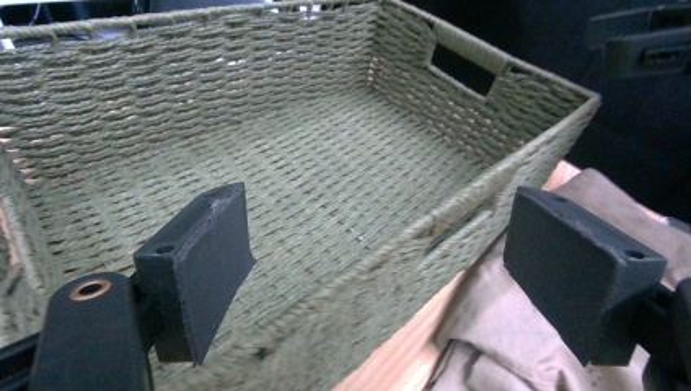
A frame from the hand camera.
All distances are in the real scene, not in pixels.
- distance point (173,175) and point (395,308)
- 22.3 cm
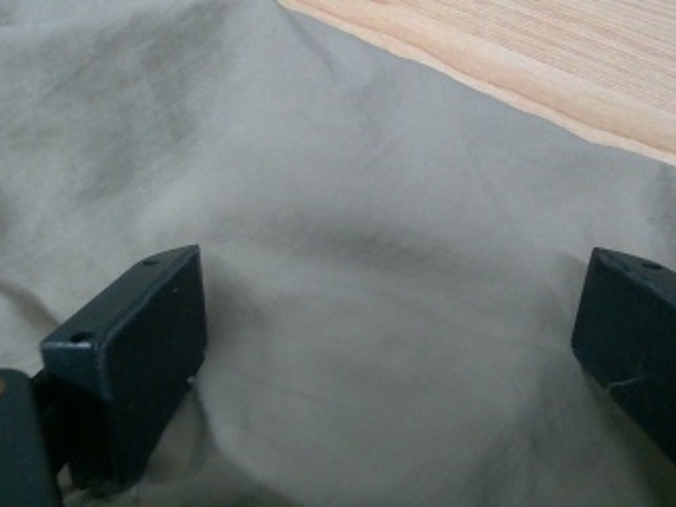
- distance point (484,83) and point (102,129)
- 11.4 cm
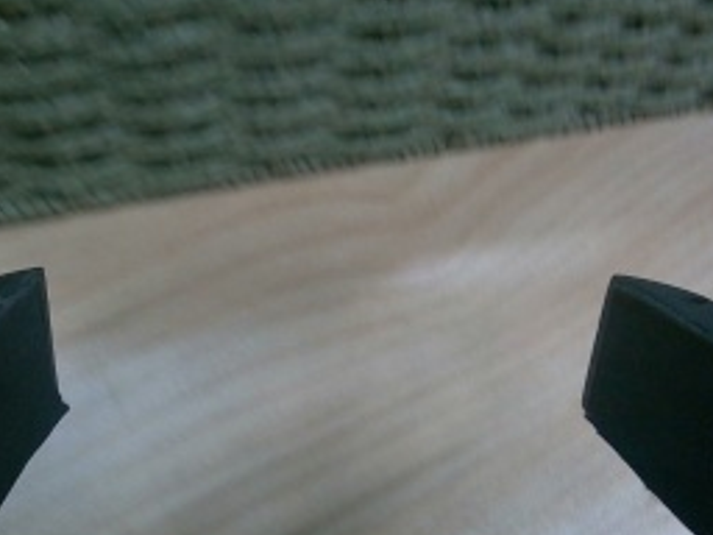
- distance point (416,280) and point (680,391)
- 9.0 cm
